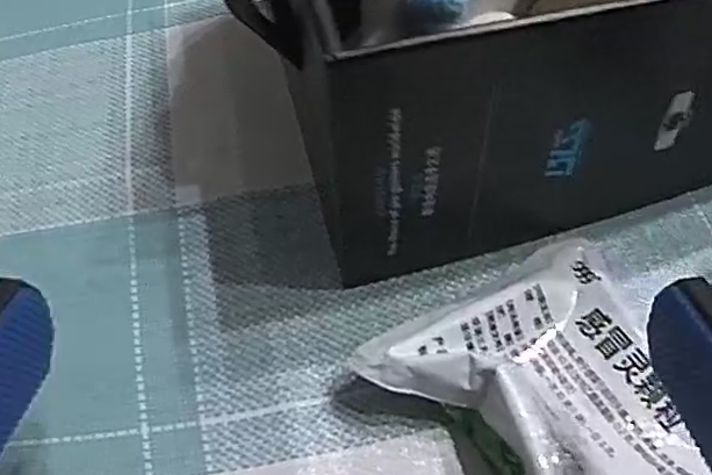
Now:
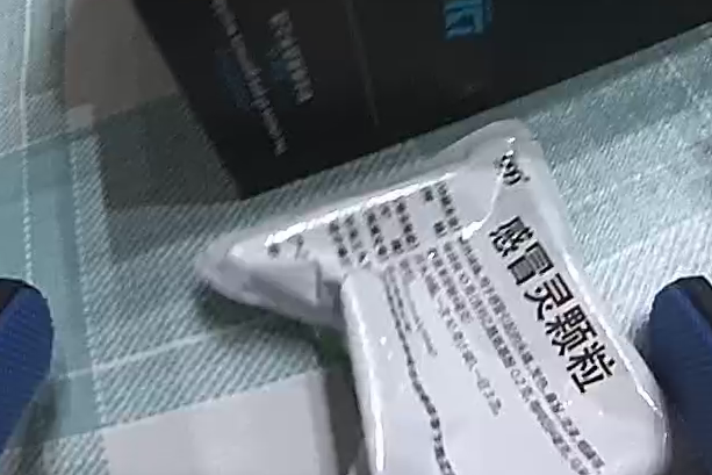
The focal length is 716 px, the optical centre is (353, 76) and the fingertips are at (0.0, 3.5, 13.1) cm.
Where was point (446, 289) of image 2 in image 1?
[550, 368]
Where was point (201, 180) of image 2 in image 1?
[310, 268]
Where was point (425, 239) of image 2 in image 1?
[529, 331]
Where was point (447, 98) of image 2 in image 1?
[531, 221]
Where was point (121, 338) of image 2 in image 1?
[229, 397]
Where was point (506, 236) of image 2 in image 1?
[590, 323]
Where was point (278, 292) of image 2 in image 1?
[432, 382]
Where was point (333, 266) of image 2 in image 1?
[478, 357]
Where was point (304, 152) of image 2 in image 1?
[410, 254]
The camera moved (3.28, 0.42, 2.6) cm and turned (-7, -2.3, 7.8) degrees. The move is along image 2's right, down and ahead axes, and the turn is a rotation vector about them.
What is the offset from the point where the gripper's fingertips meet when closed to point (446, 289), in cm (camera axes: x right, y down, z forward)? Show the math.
Match in image 1: (550, 368)
Lens distortion: too large to triangulate
Depth: about 11.8 cm
Right of the camera = (x - centre x) * depth / focal length = (446 - 353) * 11.8 / 716 = 1.5 cm
Down from the camera = (y - centre y) * depth / focal length = (289 - 76) * 11.8 / 716 = 3.5 cm
From the fingertips = (right, down, depth) - fingertips = (1.5, 3.5, 11.8) - (0.0, 3.5, 13.1) = (1.5, 0.0, -1.3) cm
Is that point where the fingertips would close? yes
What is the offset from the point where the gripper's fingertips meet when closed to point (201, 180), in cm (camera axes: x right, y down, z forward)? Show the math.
Match in image 1: (310, 268)
Lens distortion: small
Without the rotation = (310, 268) rotated by (7, 2.3, -7.8) degrees = (359, 179)
Disparity in x = 359 - 201 = 158 px
Pixels from centre = 359 - 353 = 6 px
Depth = (focal length * move right - pixels from centre * move ahead) / disparity = (716 * 3.28 - 6 * 2.6) / 158 = (2348.48 - 15.6) / 158 = 2332.88 / 158 = 14.8 cm
Right of the camera = (x - centre x) * depth / focal length = (201 - 353) * 14.8 / 716 = -3.1 cm
Down from the camera = (y - centre y) * depth / focal length = (180 - 76) * 14.8 / 716 = 2.1 cm
From the fingertips = (right, down, depth) - fingertips = (-3.1, 2.1, 14.8) - (0.0, 3.5, 13.1) = (-3.1, -1.4, 1.7) cm
Is that point where the fingertips would close? no
